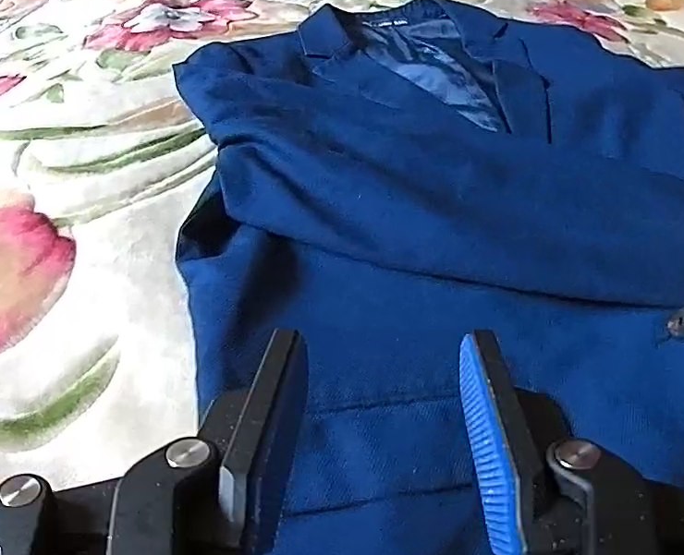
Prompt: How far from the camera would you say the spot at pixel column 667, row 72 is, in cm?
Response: Somewhere near 44 cm.

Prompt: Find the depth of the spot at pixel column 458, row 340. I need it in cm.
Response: Maybe 26 cm.

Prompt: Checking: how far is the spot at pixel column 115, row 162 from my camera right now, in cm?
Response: Depth: 37 cm.

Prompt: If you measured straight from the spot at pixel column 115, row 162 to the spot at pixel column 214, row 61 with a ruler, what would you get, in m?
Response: Around 0.13 m, point to point.

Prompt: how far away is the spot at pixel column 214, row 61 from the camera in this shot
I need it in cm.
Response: Roughly 44 cm.

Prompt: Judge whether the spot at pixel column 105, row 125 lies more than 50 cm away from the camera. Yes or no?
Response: no

